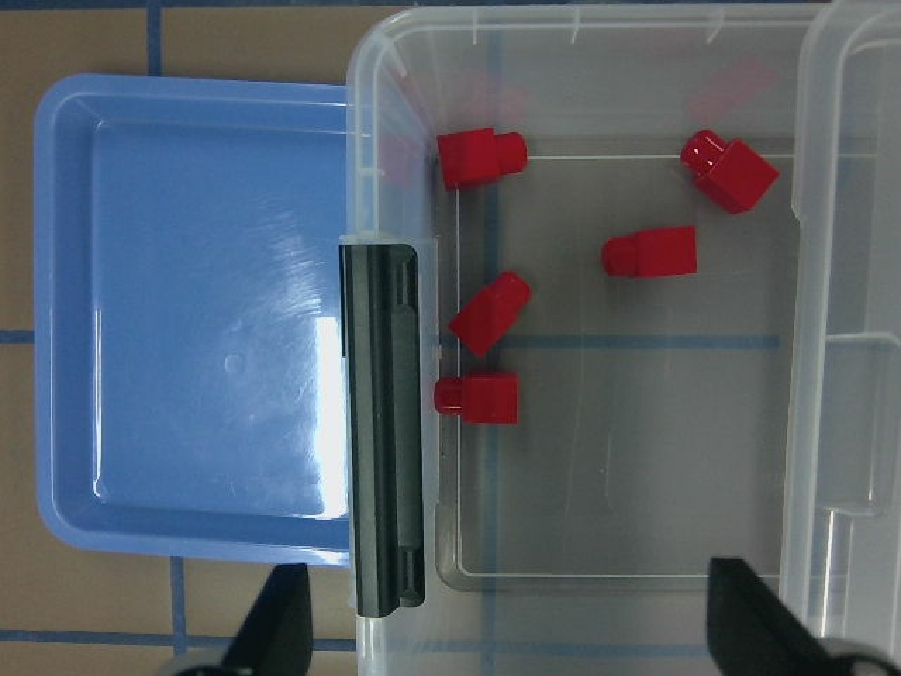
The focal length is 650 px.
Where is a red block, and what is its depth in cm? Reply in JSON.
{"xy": [486, 317], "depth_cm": 42.7}
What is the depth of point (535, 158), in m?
0.454
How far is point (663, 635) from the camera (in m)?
0.486
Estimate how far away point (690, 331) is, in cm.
46.3
